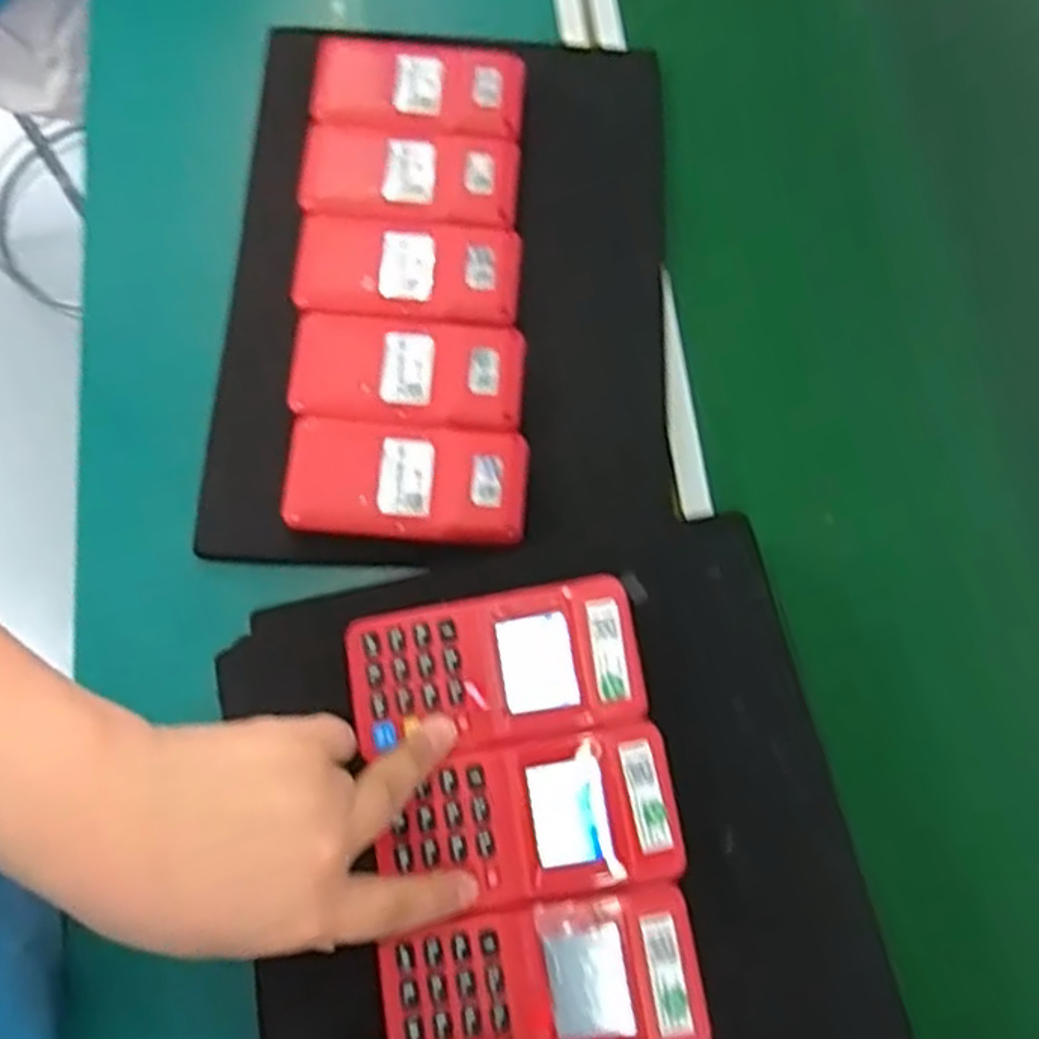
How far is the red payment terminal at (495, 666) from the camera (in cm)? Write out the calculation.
Opposite edges: (350, 695), (637, 645)
True span ~ 12.3 cm
Span in pixels = sqrt((637 - 350)**2 + (695 - 645)**2) = 291 px
Focal length ~ 920 px
Distance from the camera = focal length * true span / span in pixels = 920 * 12.3 / 291 = 38.9 cm
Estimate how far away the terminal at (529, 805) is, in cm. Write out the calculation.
Opposite edges: (375, 846), (676, 799)
True span ~ 12.3 cm
Span in pixels = sqrt((676 - 375)**2 + (846 - 799)**2) = 305 px
Distance from the camera = focal length * true span / span in pixels = 920 * 12.3 / 305 = 37.1 cm
